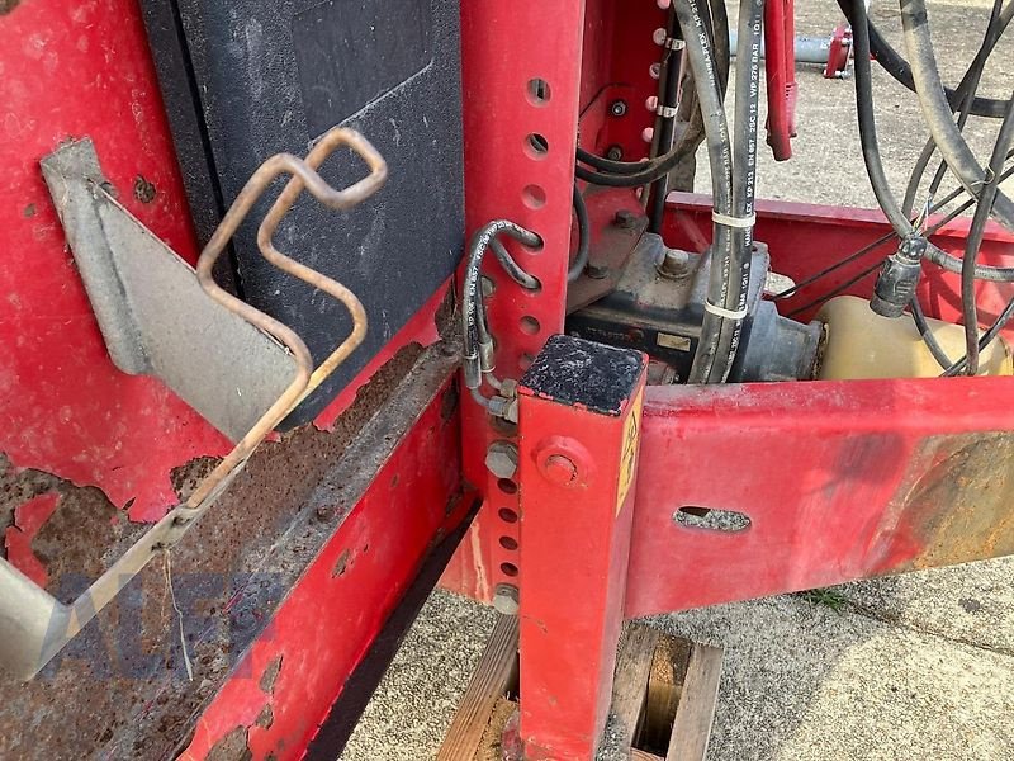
How wide do my fingers need to spread to hold the black hydraulic hose at column 474, row 288 in cm? Answer in a sentence. Answer: That'd be about 2.0 cm.
distance from the gray metal bracket at column 161, row 303 to the yellow warning sticker at column 630, row 449 in cm? Tell me briefly. Answer: Best guess: 53.1 cm.
How far does the camera sit from the black hydraulic hose at column 474, row 288 in cm? Tell me briefly. Answer: Somewhere near 136.6 cm.
how long is the yellow warning sticker
Give it in cm. Answer in a sentence. Answer: It's 13.7 cm long.
What is the depth value of the yellow warning sticker in cm? Tell me briefly. Answer: Looks like 134.8 cm.
Please report the distance between the lens and the rusty wire handle. Give it in cm. Tell me briefly. Answer: Approximately 93.6 cm.
